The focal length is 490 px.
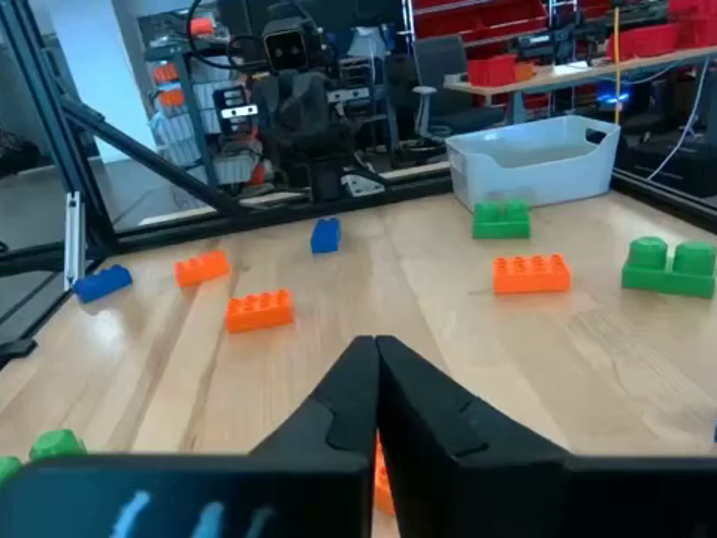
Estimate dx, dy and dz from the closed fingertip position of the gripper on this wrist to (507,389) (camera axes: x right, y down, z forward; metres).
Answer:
(0.097, 0.063, 0.224)

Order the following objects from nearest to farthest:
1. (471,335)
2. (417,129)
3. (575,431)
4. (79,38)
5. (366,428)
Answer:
(366,428)
(575,431)
(471,335)
(417,129)
(79,38)

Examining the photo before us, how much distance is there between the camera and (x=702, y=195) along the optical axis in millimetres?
2684

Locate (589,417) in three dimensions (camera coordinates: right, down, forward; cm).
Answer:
(14.0, 9.0, 30.1)

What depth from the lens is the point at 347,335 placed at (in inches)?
16.59

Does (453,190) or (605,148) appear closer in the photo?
(605,148)

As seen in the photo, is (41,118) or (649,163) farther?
(649,163)

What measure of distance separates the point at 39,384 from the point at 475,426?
0.475 m

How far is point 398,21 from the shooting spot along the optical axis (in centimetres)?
378.8

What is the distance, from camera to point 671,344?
1.156 feet

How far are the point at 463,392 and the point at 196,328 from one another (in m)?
0.433

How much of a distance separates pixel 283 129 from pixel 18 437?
0.389 metres

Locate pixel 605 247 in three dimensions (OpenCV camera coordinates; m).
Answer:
(0.247, -0.022, 0.499)

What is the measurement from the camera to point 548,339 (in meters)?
0.377

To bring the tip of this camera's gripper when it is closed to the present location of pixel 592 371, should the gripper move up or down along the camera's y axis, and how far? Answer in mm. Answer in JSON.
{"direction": "down", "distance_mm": 51}

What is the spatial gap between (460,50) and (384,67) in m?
0.683

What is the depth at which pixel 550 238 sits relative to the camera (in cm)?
54.0

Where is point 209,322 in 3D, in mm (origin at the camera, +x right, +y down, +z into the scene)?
(-151, 54, 479)

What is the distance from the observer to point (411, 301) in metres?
0.460

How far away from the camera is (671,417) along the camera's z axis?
0.960ft

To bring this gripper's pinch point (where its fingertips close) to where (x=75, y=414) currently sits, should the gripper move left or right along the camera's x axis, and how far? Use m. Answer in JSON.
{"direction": "left", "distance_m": 0.231}

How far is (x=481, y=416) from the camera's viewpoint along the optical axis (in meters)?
0.068

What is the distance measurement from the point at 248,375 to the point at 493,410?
342 mm

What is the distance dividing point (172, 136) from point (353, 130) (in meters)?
2.197

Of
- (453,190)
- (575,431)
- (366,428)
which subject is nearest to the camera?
(366,428)

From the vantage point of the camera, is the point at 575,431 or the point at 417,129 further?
the point at 417,129

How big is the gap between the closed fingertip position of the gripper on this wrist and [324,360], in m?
0.289
